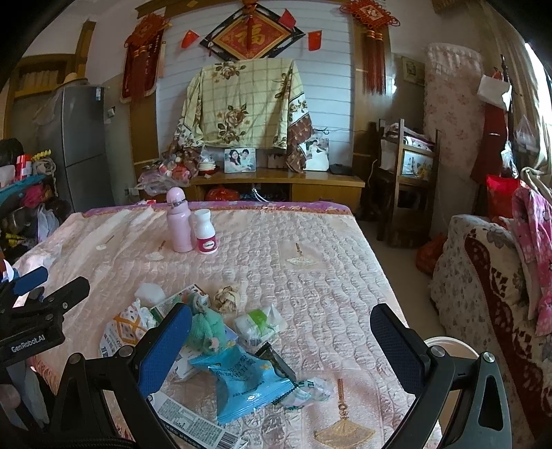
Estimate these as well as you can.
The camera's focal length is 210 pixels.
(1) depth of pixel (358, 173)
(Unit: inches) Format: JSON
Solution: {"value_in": 66.6}
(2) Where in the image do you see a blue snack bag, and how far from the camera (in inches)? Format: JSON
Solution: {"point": [247, 385], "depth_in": 7.5}
